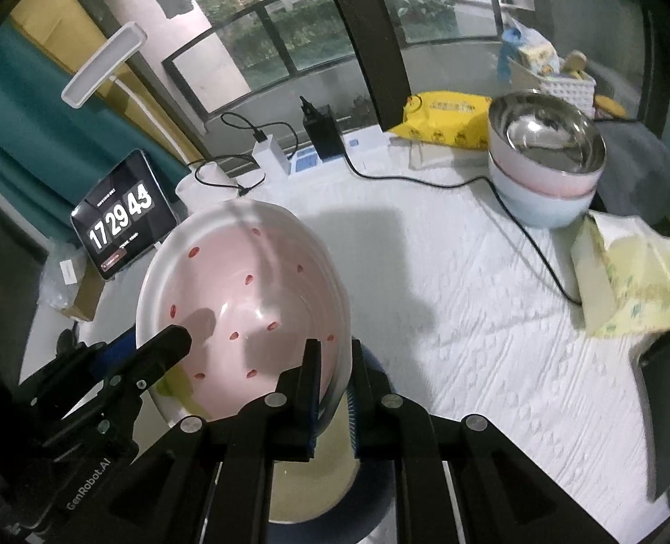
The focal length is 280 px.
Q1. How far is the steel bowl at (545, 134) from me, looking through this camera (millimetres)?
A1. 181 millimetres.

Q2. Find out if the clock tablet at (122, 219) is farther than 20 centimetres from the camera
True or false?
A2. True.

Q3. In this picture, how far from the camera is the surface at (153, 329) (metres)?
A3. 0.128 metres.

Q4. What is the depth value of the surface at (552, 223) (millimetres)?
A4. 192 millimetres.

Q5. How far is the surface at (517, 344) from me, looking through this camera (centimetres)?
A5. 18.5 centimetres.

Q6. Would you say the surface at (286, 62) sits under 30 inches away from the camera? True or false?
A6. False.

